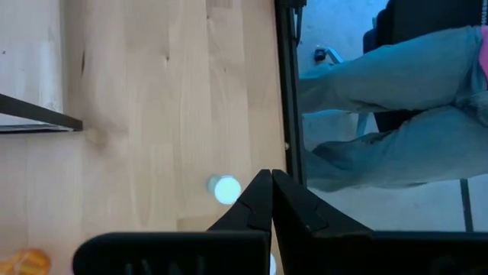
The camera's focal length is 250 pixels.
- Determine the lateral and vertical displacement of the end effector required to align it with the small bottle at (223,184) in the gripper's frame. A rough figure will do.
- It's 0.03 m to the left and 0.07 m down in the gripper's frame.
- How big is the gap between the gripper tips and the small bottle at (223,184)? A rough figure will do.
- Distance is 0.14 m.
